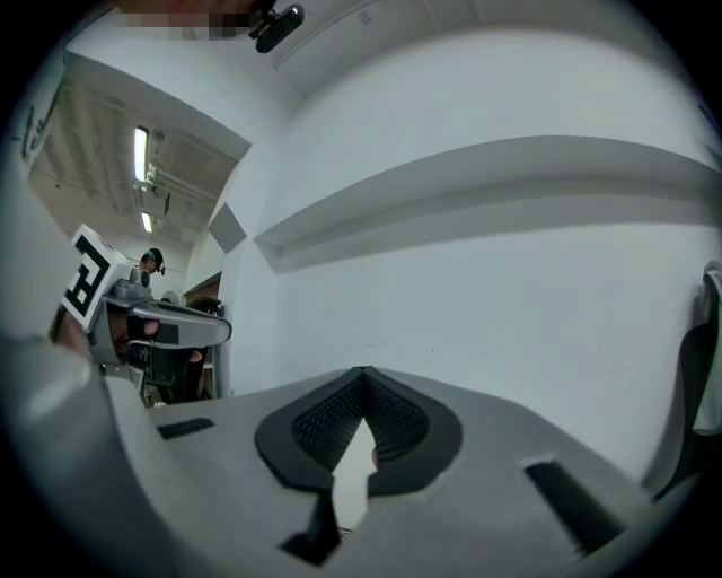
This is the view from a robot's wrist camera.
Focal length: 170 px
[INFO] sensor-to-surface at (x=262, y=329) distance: 760 millimetres
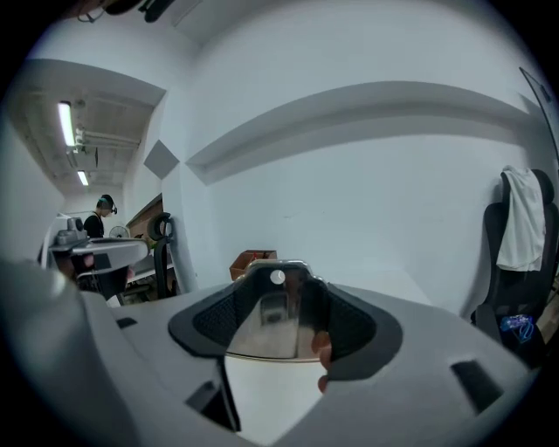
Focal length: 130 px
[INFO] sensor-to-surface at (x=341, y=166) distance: 509 millimetres
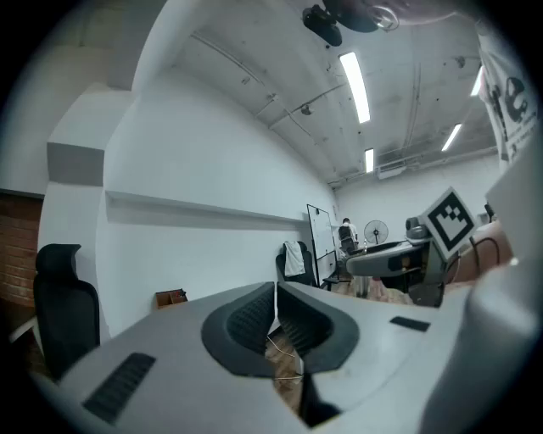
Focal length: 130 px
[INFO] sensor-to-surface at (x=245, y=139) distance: 1436 millimetres
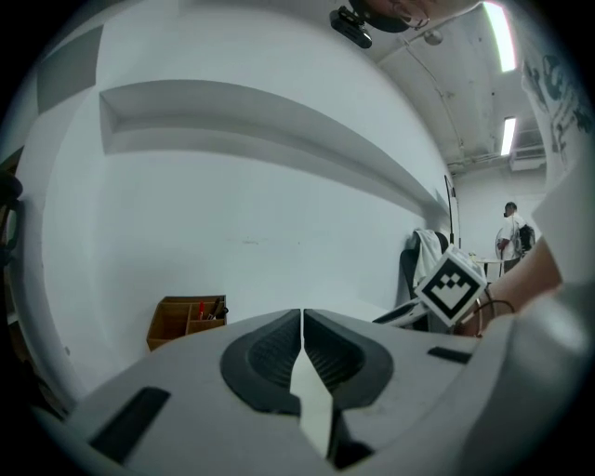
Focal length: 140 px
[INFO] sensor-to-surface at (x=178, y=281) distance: 335 millimetres
